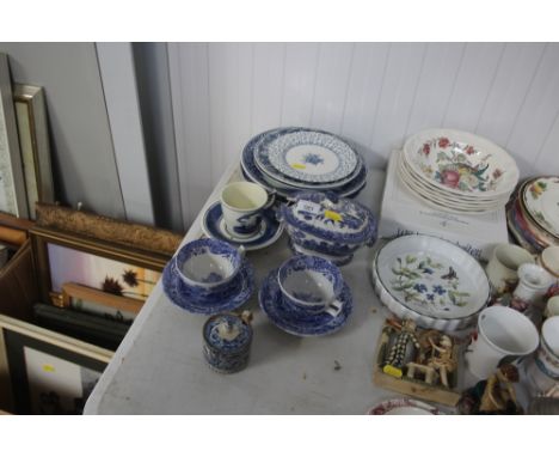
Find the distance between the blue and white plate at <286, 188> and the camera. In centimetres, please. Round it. 157 centimetres
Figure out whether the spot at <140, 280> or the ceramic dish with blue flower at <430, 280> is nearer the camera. the ceramic dish with blue flower at <430, 280>
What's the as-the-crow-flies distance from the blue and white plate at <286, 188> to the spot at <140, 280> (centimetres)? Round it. 56 centimetres
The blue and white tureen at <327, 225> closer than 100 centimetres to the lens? no
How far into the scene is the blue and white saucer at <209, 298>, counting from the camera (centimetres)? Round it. 137 centimetres
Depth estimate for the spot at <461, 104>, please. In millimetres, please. 1625 millimetres
